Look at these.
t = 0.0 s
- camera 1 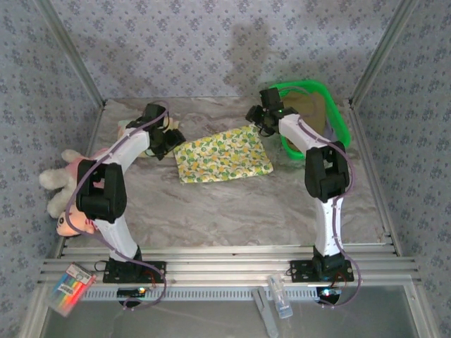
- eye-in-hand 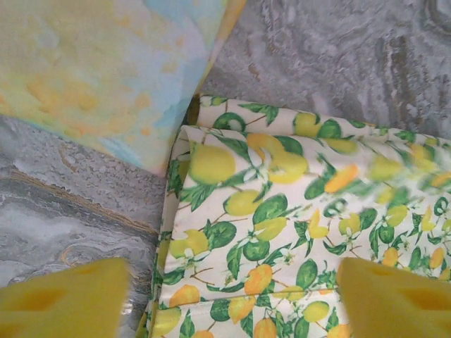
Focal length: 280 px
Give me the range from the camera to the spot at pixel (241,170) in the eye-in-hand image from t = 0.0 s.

13.2 centimeters

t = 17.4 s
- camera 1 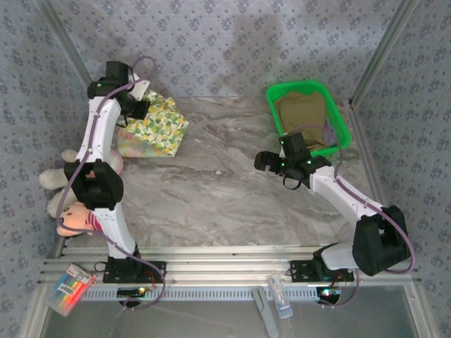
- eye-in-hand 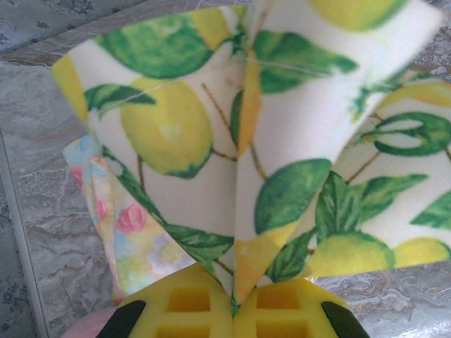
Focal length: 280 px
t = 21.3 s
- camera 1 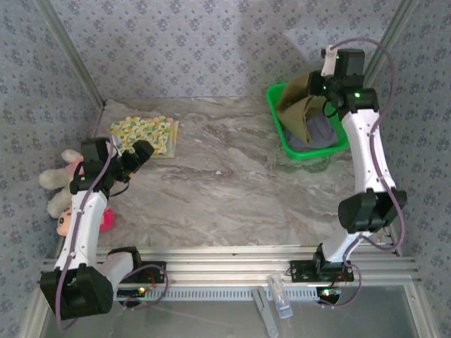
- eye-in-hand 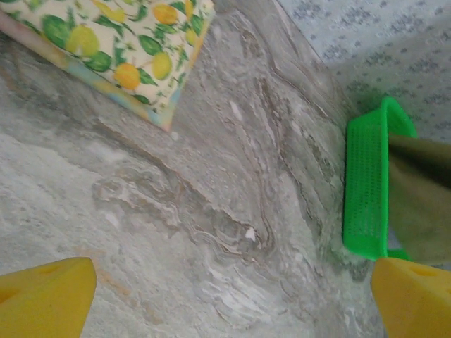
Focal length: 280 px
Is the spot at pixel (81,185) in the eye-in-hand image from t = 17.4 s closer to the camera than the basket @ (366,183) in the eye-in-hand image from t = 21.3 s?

yes

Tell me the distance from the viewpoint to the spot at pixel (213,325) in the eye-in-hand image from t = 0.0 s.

16.5 centimeters

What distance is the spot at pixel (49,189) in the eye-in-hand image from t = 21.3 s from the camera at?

23.2 centimeters

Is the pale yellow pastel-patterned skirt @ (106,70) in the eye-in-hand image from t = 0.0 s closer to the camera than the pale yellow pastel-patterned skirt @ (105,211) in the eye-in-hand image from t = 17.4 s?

yes

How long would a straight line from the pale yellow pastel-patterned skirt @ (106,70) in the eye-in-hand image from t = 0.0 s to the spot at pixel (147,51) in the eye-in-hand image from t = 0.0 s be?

1.9 centimeters

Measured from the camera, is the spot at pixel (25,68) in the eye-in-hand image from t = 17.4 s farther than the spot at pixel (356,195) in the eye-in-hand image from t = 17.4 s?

yes

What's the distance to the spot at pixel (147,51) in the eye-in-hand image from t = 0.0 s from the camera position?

11.9 centimeters

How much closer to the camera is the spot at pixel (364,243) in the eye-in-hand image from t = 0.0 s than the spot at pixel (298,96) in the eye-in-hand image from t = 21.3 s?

30.7 centimeters

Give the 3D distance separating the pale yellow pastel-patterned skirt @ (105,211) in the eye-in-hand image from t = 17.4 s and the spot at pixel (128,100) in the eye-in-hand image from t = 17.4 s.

25.8 centimeters

